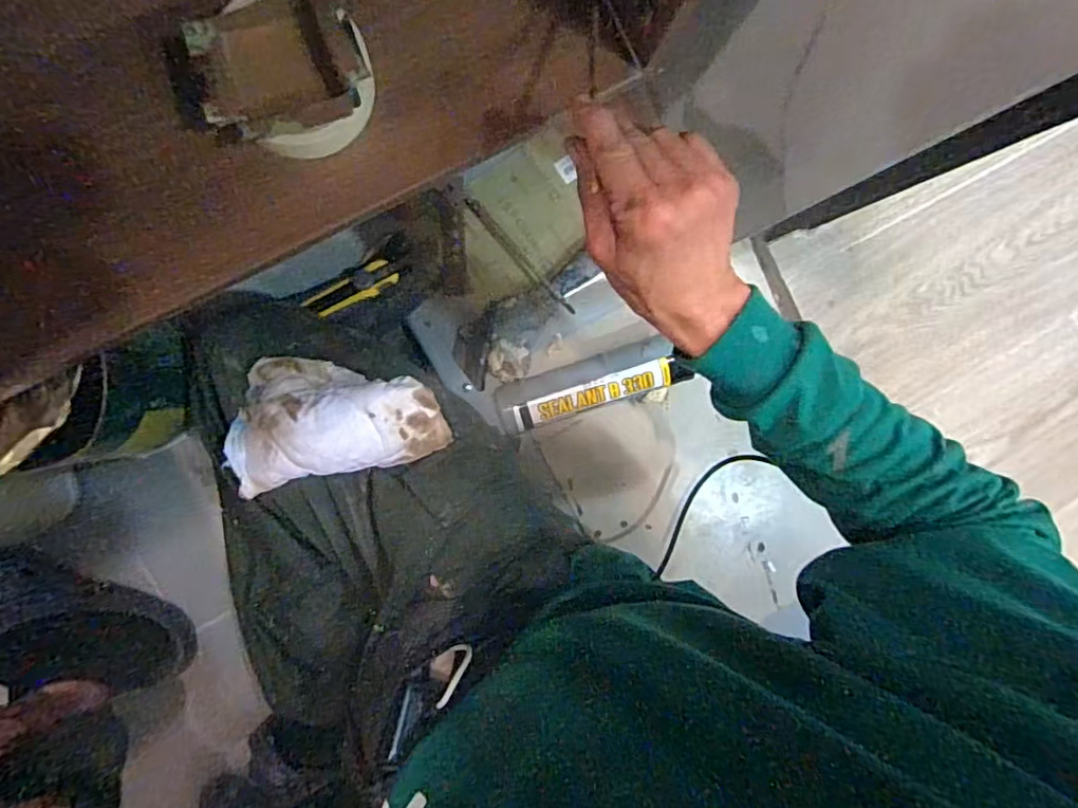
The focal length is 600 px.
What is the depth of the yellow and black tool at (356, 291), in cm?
60.1
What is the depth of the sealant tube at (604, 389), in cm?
63.3
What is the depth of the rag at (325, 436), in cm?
49.1
